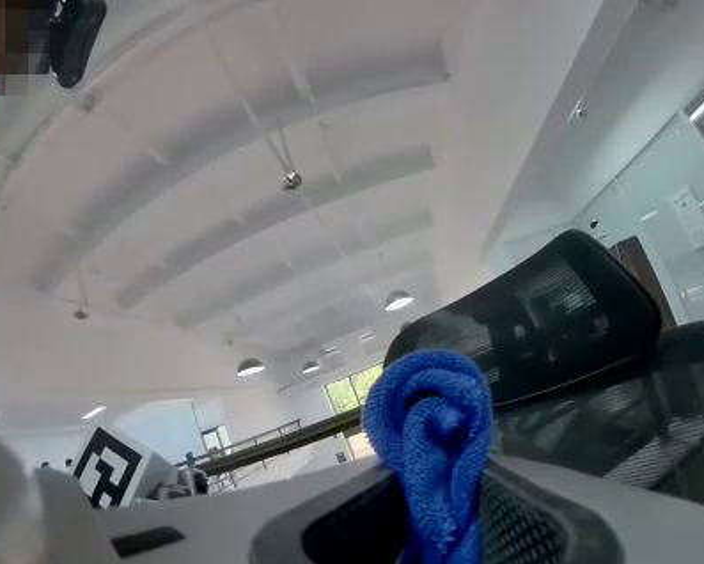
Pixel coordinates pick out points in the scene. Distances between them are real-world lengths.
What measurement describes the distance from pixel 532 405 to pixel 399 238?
496.1 cm

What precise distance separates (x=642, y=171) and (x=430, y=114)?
260.3cm

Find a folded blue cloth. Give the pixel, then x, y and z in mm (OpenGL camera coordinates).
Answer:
(433,492), at (22, -67, -67)

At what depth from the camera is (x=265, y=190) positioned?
3496 mm

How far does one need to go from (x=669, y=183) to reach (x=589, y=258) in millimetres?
3496

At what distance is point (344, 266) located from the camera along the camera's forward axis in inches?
210.26

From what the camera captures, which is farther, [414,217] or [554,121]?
[414,217]

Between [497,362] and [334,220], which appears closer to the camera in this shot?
[497,362]

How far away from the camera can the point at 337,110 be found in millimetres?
2633

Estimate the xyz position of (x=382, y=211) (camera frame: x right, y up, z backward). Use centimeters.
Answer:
(45.4, 113.7, -436.9)

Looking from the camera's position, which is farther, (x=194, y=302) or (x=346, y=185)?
(x=194, y=302)

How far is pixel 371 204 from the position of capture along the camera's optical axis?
13.789 ft

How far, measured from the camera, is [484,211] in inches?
103.80

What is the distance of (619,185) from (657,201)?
580 millimetres

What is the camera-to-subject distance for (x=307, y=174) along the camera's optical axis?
3.443m

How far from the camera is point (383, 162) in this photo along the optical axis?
359.0 centimetres

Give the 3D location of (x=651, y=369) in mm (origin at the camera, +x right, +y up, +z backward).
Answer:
(270, -74, -137)

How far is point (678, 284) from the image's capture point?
1.632 m
